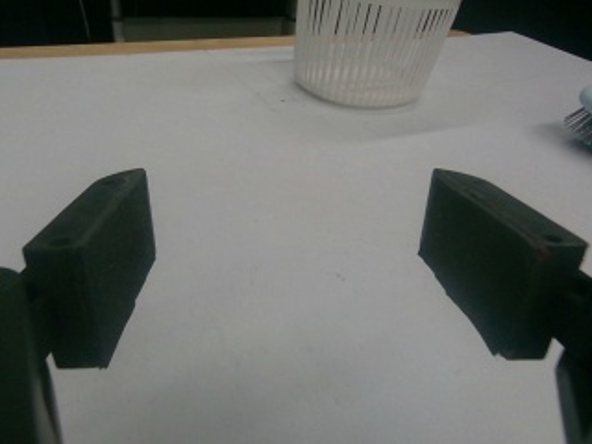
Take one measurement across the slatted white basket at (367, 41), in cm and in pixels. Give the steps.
Actual size ~ 12.0 cm
Edge pixels: (295, 53), (437, 53)
Size in pixels = 437 - 295 = 142 px
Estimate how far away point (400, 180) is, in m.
0.266
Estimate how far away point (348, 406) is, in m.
0.143
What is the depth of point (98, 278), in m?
0.078
